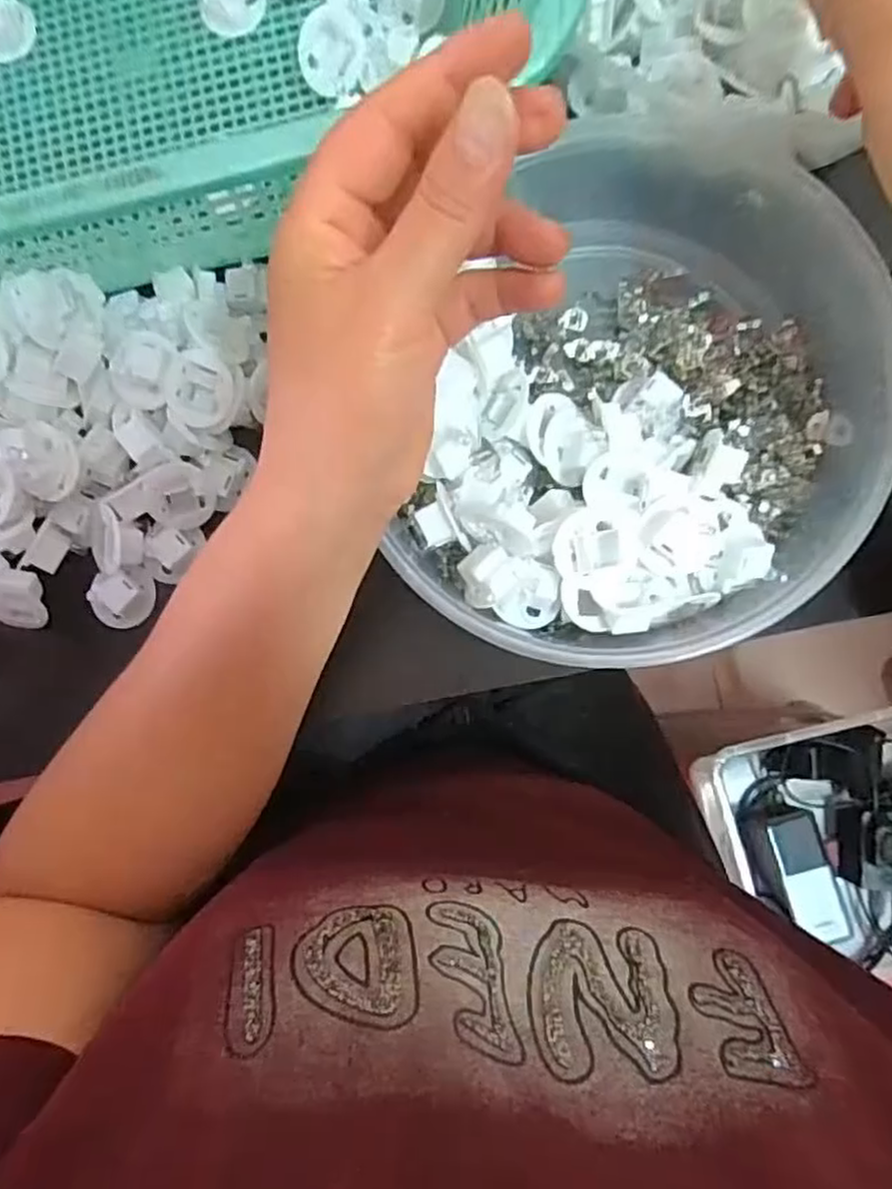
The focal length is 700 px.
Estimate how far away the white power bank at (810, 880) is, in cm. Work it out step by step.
Edge pixels: (786, 815), (837, 948)
Actual size ≈ 14.0 cm
Size in pixels = √((837 - 786)² + (948 - 815)²) = 142 px
Distance from the camera = focal length · actual size / size in pixels = 700 · 14.0 / 142 = 69.0 cm
